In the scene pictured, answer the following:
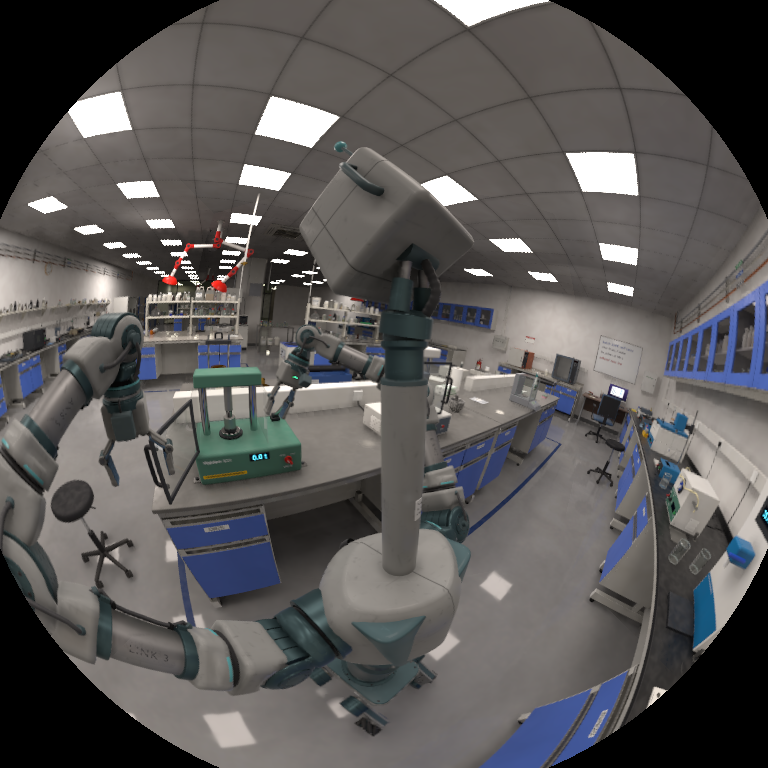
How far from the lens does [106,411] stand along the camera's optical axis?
0.595 feet

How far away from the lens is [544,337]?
224.76 inches

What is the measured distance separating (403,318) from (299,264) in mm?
9567

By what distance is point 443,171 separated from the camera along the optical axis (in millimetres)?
1816

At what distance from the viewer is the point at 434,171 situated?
184.2cm

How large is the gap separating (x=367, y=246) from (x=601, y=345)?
22.385 feet

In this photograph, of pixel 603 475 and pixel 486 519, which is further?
pixel 603 475

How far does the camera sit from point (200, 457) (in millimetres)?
665

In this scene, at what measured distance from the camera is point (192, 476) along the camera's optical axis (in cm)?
71.2

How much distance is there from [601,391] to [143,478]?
8090 mm

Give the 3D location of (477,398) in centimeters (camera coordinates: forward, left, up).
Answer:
(229.8, -89.6, -13.9)

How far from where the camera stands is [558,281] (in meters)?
4.363

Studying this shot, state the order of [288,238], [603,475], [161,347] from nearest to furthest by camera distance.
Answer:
[603,475]
[161,347]
[288,238]

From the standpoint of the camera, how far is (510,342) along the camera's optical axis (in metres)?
6.554

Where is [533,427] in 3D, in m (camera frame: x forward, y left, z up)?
(2.653, -1.812, -0.527)

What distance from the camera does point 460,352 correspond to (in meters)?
7.596

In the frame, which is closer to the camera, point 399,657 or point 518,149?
point 399,657

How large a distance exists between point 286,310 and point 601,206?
19.418 metres

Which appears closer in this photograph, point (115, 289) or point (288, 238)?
point (288, 238)

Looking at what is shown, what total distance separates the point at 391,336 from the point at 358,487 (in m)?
1.778

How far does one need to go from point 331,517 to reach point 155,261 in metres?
10.583

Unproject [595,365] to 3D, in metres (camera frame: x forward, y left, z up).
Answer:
(4.617, -5.164, 0.452)

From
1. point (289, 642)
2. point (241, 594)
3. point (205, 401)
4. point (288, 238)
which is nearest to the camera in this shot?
point (289, 642)
